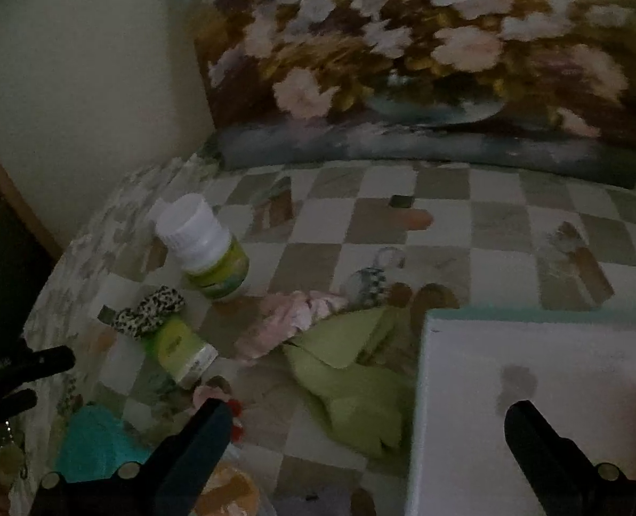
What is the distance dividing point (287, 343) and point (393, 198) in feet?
0.652

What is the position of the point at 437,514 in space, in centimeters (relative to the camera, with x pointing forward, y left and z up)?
(15.1, -7.2, -16.2)

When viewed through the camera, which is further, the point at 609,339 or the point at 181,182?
the point at 181,182

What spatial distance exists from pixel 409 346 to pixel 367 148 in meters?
0.268

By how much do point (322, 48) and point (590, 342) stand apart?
415mm

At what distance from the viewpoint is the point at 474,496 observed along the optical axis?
0.494ft

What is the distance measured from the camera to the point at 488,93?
0.305m

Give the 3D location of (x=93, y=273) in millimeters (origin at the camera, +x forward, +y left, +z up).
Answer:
(453, 378, -10)

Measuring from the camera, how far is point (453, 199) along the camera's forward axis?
32.4 centimetres

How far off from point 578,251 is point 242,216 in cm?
38.0

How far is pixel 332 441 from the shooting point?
0.208 meters

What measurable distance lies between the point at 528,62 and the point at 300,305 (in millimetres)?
353

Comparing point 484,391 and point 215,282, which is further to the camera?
point 215,282

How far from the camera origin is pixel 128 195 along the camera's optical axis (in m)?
0.591

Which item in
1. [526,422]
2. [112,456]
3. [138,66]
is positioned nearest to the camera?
[526,422]

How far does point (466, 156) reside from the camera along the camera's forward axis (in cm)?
36.0

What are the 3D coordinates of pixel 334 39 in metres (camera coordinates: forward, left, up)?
(0.330, -0.009, 0.264)

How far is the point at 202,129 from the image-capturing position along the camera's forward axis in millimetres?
568

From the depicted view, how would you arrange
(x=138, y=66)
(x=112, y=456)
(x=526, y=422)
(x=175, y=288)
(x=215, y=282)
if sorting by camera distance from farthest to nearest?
1. (x=138, y=66)
2. (x=175, y=288)
3. (x=215, y=282)
4. (x=112, y=456)
5. (x=526, y=422)

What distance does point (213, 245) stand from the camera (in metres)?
0.273

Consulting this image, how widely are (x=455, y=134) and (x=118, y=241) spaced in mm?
527

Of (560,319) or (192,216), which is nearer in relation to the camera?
(560,319)

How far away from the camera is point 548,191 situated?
0.988 ft
